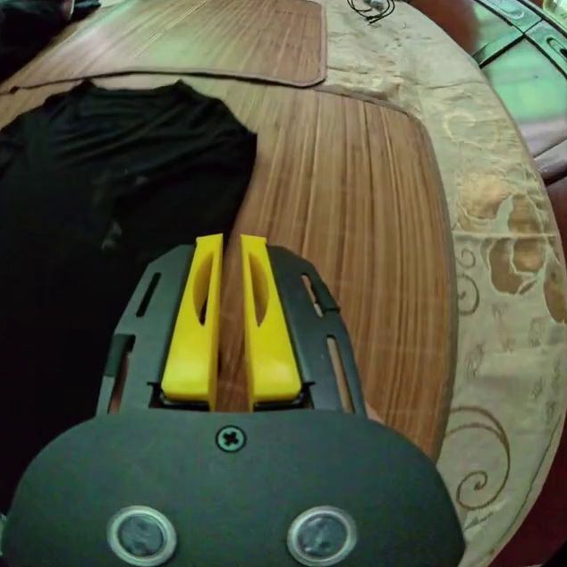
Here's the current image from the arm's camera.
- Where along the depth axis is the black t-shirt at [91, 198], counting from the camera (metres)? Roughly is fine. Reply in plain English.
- Relative to the camera, the black t-shirt at [91, 198] sits at a depth of 0.26 metres.
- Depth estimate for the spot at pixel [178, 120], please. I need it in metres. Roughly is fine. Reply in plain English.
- In camera coordinates, the spot at pixel [178, 120] has a depth of 0.31 metres.
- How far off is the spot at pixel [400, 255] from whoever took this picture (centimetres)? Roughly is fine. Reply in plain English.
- The range from the camera to the spot at pixel [400, 255] is 31 centimetres.
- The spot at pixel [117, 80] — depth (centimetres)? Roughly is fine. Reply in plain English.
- The estimated depth of the spot at pixel [117, 80] from the camera is 32 centimetres.
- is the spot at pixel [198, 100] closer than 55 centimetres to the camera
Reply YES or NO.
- YES
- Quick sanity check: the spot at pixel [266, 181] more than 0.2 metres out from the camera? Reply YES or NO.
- YES
